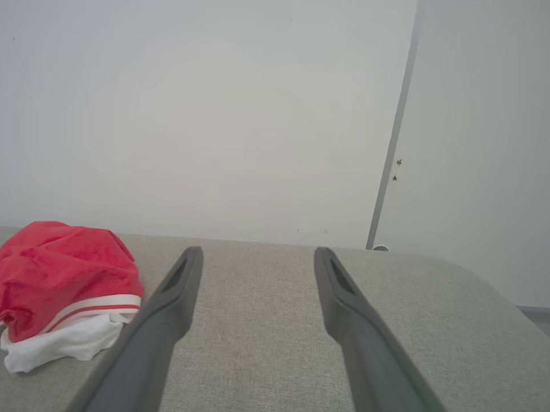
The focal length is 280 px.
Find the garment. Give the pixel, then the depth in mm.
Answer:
[36,285], 203 mm

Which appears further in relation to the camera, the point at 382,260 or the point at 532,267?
the point at 532,267

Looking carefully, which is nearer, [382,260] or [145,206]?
[382,260]

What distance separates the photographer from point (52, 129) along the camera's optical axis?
0.594 meters

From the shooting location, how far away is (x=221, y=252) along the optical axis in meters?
0.437

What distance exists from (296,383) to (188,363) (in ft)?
0.316

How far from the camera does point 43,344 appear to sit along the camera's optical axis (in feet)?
0.666

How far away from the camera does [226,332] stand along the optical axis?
27.2 cm

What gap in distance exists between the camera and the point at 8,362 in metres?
0.192

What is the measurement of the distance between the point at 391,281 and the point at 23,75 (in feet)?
2.617

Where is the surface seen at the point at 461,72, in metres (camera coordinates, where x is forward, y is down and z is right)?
(0.613, -0.272, 0.382)

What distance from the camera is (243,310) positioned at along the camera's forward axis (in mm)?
305

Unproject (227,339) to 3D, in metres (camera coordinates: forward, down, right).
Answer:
(0.264, 0.130, -0.046)

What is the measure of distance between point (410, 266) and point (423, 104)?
14.80 inches

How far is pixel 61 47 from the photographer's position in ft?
1.776

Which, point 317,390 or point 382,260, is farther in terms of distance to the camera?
point 382,260

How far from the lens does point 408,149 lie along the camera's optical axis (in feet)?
2.200

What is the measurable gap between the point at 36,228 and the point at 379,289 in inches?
16.88
